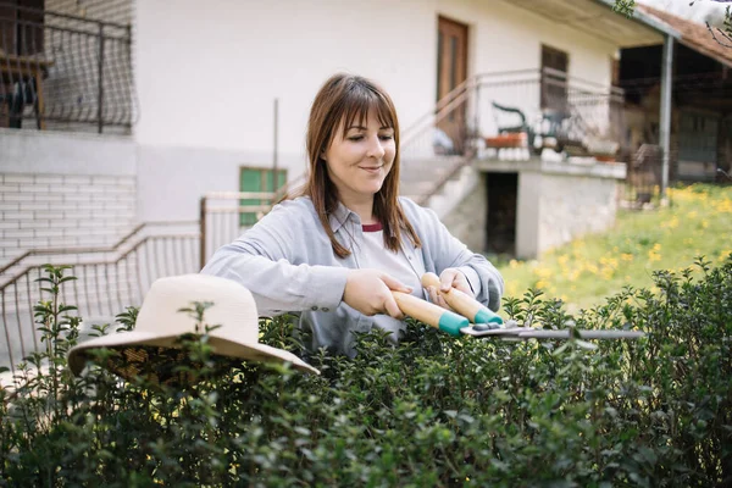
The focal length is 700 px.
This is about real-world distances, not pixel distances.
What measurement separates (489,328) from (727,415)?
81 cm

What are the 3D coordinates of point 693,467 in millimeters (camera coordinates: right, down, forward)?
(956, 653, 2053)

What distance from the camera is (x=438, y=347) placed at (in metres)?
2.41

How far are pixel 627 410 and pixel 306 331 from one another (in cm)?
107

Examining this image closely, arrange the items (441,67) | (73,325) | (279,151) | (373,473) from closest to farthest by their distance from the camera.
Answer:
(373,473) → (73,325) → (279,151) → (441,67)

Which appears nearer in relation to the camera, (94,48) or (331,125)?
(331,125)

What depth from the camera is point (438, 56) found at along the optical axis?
13320mm

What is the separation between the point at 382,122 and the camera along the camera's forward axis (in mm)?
2461

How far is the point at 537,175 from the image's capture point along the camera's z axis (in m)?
10.9

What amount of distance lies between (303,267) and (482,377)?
24.9 inches

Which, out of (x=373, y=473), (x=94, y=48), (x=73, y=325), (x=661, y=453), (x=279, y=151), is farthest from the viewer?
(x=279, y=151)

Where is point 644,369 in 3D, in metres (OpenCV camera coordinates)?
(0.91, 0.41, 2.30)

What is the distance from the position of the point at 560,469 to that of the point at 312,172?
1.39 metres

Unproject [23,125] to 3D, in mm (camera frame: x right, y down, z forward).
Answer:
(-4621, -1606, 9500)

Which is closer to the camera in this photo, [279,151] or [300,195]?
[300,195]

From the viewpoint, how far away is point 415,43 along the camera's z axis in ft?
40.8

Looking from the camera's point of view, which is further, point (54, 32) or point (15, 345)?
point (54, 32)

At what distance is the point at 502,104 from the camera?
14.0m

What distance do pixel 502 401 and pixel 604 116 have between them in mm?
13389

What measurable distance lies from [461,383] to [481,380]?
2.4 inches

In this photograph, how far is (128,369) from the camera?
1885mm

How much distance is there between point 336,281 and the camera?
2146 mm

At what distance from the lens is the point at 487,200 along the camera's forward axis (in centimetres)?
1208
